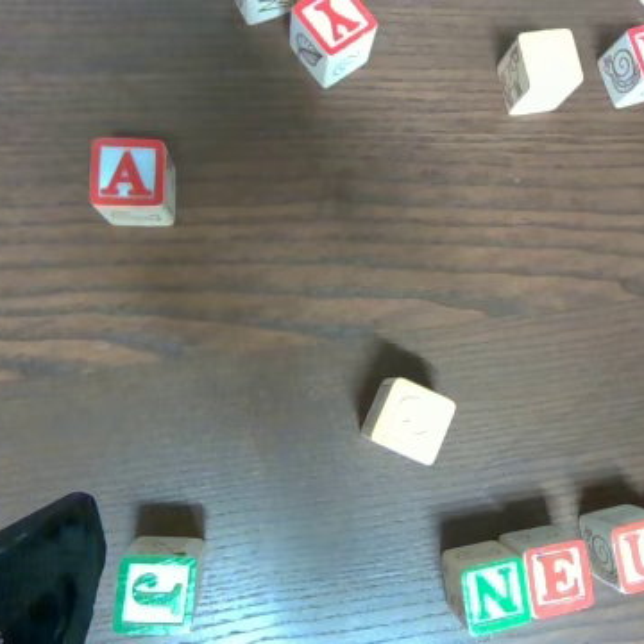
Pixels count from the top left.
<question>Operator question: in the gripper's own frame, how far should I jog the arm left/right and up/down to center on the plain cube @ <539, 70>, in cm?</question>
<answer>Right 8.1 cm; up 5.8 cm</answer>
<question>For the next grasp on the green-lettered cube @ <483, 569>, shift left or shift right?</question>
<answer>Right</answer>
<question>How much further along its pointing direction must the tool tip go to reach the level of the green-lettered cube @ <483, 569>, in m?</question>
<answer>Approx. 0.107 m</answer>
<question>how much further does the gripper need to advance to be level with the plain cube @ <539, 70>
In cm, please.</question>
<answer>Approx. 24.4 cm</answer>
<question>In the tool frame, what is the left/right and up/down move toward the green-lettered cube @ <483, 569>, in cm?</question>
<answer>Right 4.6 cm; down 13.4 cm</answer>
